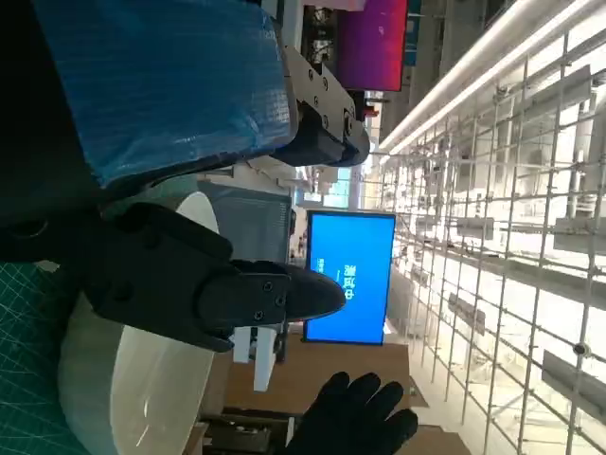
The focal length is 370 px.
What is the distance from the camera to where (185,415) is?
0.370 m

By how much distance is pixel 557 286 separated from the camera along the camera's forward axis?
2877mm

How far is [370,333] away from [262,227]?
644 mm

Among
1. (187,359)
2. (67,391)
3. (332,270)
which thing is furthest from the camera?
(332,270)

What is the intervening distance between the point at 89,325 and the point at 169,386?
0.648ft

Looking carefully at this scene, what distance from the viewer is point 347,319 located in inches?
58.63

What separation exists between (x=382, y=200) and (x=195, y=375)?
5.083 meters

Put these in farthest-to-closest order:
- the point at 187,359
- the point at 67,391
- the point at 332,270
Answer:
the point at 332,270 → the point at 187,359 → the point at 67,391

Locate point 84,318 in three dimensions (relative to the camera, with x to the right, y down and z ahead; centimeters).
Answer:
(-13.1, 5.4, 22.2)

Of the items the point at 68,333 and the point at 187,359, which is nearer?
the point at 68,333

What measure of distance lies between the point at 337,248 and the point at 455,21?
415.4cm

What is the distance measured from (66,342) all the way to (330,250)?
126.5 cm

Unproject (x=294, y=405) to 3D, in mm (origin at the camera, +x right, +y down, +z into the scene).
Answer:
(-75, 1696, 3580)

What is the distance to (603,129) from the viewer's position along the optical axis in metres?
2.578

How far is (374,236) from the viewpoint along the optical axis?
4.631 ft

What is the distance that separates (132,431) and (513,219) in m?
3.920

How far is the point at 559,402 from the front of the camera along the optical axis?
2979 mm

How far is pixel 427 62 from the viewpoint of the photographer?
465.2cm

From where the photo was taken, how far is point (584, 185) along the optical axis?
2.745 meters

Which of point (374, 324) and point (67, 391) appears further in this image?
point (374, 324)

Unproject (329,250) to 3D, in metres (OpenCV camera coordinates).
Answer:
(0.111, 0.081, 1.459)

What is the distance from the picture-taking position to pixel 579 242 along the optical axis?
8.960 feet
